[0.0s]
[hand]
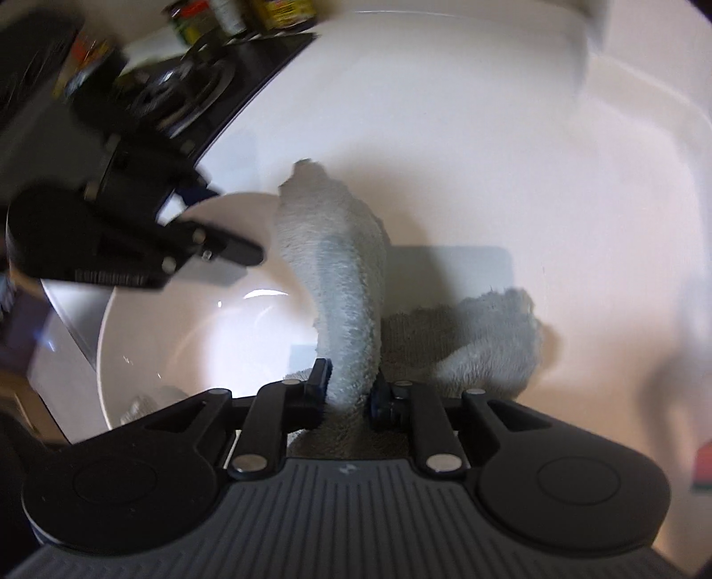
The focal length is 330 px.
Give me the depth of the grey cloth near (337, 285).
Estimated at 11.8 centimetres.
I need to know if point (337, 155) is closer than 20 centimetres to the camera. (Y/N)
N.
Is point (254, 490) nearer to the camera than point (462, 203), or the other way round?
Point (254, 490) is nearer.
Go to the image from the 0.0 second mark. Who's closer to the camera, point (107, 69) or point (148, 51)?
The nearer one is point (107, 69).
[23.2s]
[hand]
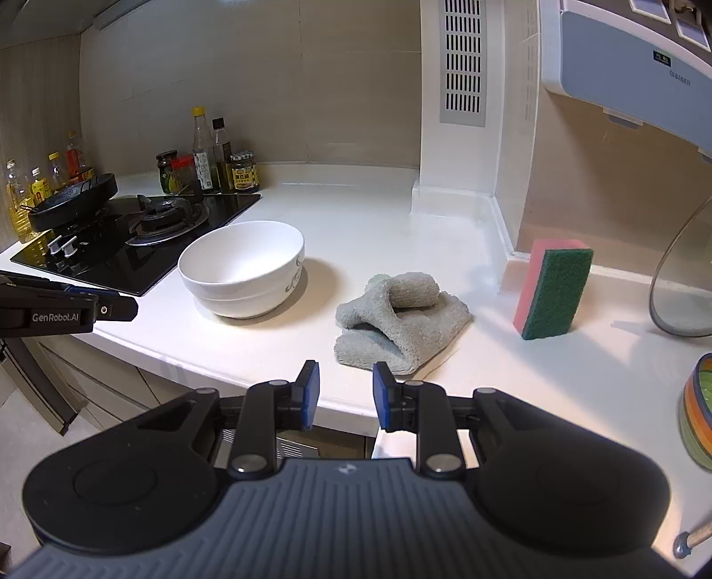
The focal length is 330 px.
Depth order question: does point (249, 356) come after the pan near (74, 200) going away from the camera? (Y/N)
N.
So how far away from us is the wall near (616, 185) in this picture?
Around 28.5 centimetres.
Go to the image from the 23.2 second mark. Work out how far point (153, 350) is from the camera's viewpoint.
It's roughly 34.3 centimetres from the lens.
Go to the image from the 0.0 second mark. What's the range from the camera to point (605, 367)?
It's roughly 15.5 centimetres from the lens.
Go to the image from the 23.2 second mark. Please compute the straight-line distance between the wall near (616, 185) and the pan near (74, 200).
It's about 110.6 centimetres.
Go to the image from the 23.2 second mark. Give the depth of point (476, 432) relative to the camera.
Close to 7.8 centimetres.
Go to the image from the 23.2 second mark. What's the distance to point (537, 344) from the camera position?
Its depth is about 33.1 centimetres.
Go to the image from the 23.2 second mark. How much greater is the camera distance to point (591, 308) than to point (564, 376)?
Approximately 8.1 centimetres.
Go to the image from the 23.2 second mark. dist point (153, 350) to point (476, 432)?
roughly 37.8 centimetres
